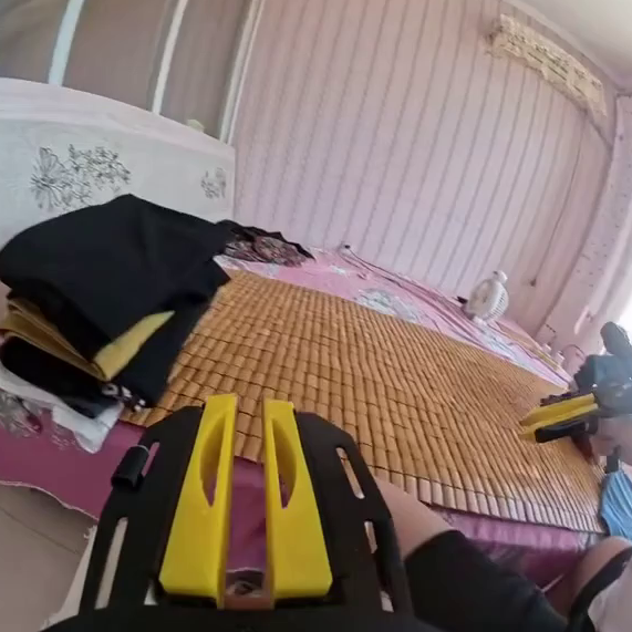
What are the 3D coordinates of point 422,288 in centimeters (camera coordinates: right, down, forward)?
(76.9, -22.0, 225.2)

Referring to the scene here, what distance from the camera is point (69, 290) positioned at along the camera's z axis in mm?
302

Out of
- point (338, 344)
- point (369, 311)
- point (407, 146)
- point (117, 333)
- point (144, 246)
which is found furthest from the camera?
point (407, 146)

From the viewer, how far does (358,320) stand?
1127mm

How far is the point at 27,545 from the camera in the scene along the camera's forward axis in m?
0.459

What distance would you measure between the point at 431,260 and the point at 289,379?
2.297 metres

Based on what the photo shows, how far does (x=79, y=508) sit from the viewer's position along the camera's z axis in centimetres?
51.3

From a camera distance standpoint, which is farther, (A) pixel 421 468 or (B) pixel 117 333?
(A) pixel 421 468

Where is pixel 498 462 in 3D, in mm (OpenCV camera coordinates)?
(440, 303, 612)

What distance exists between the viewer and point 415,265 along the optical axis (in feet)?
8.597

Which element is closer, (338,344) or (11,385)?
(11,385)

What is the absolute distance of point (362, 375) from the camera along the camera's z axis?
76.1 cm

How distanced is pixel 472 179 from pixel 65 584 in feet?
10.726

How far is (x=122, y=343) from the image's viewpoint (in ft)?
1.260

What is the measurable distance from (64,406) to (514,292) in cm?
316.9

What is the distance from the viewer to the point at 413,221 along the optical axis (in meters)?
2.499

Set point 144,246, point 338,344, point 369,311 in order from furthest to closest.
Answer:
1. point 369,311
2. point 338,344
3. point 144,246

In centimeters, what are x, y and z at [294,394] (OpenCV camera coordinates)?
(-3.9, 15.3, 59.7)

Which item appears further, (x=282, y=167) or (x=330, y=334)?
(x=282, y=167)

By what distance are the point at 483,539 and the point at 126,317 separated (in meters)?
0.692

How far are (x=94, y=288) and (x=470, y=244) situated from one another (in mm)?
2766

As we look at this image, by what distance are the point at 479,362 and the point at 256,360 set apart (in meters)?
0.957

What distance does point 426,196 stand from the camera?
2.420 m
